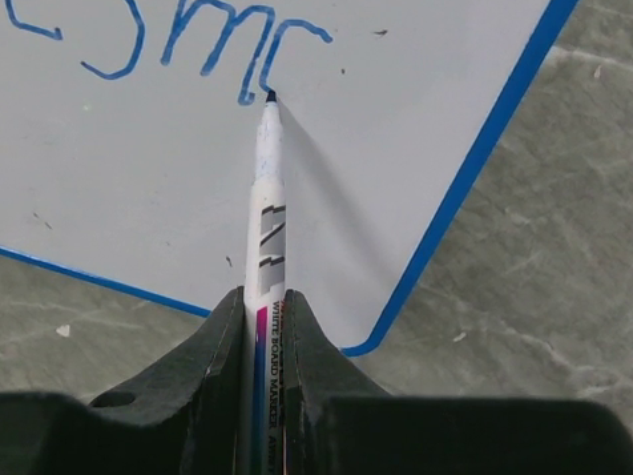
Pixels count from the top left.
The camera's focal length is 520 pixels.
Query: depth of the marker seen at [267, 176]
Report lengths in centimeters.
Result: Approx. 14.0 centimeters
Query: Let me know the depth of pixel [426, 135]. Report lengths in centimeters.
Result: Approx. 15.8 centimeters
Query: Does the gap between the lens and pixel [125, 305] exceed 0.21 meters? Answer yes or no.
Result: Yes
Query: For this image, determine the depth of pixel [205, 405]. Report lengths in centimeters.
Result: Approx. 7.4 centimeters
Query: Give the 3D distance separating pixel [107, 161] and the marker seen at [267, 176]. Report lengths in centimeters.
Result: Approx. 7.5 centimeters
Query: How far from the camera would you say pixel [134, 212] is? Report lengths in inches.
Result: Approx. 7.7 inches
